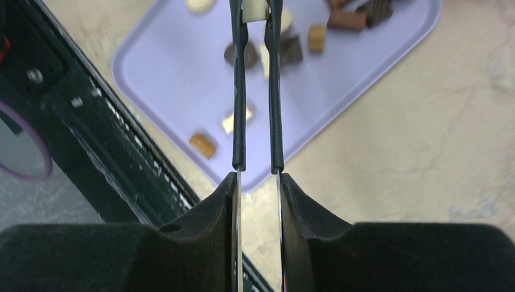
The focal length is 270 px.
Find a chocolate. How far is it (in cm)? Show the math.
Pixel: (290, 44)
Opposite edges: (288, 38), (292, 63)
Apparent size = √((292 − 288)² + (63 − 38)²) = 25 px
Physical size ≈ 2.4 cm
Distance = focal length × physical size ÷ apparent size = 270 × 2.4 ÷ 25 = 25.9 cm
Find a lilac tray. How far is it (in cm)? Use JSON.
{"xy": [172, 72], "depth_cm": 30.0}
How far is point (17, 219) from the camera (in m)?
0.358
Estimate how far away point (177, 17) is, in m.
0.285
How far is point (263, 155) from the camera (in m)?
0.314
